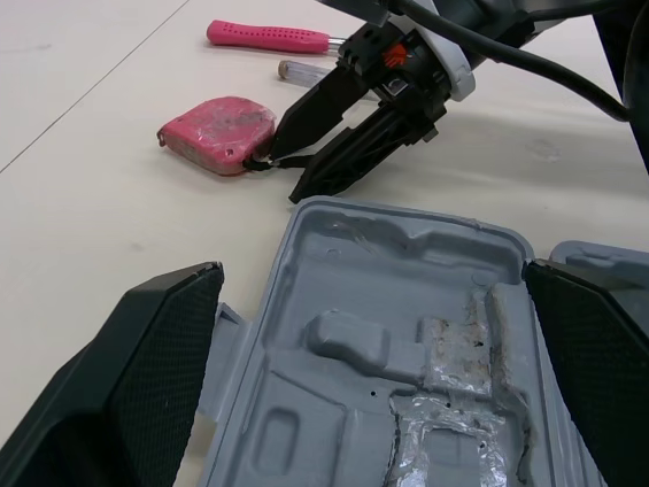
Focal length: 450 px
Tell me how far into the scene the moulded grey case at (432,340) sits, measured from the camera. 198 mm
Between the surface at (259,338) and the surface at (116,361), what's closest to the camera? the surface at (116,361)
How much farther than the surface at (344,409) is the surface at (279,238) from the camera? 73 mm
What's the camera's distance to the surface at (526,454)? 163 mm
Which one is farther, camera-wise: the surface at (234,134) or the surface at (537,388)? the surface at (234,134)
What's the distance between the surface at (116,361) and the moulded grey case at (432,340)? 158 mm
Tell me the distance between the surface at (344,409) and the surface at (526,454). 70 mm
